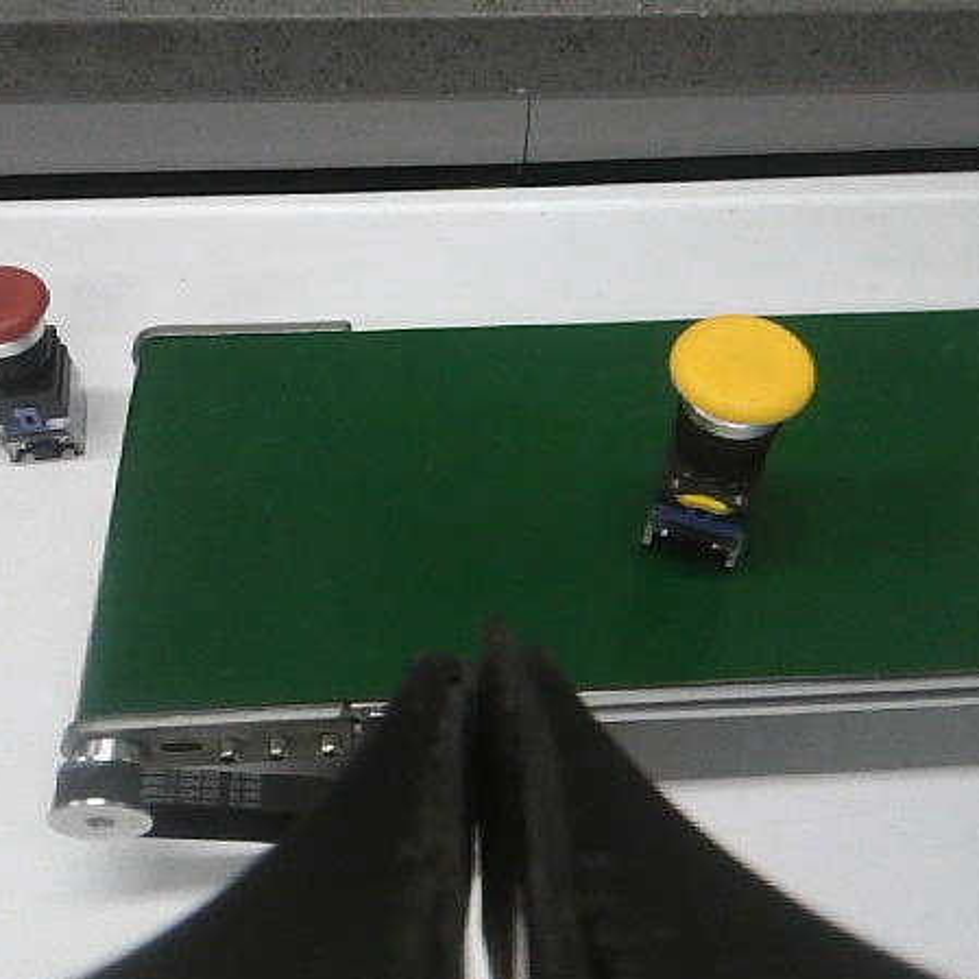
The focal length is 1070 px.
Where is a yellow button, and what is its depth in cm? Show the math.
Pixel: (740, 369)
Edges: (672, 370), (814, 370)
Apparent size = 814 − 672 = 142 px
True size ≈ 3.7 cm
Depth = focal length × true size / apparent size = 1070 × 3.7 / 142 = 27.9 cm
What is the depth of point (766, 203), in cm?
55.8
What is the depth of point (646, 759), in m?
0.35
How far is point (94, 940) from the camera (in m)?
0.33
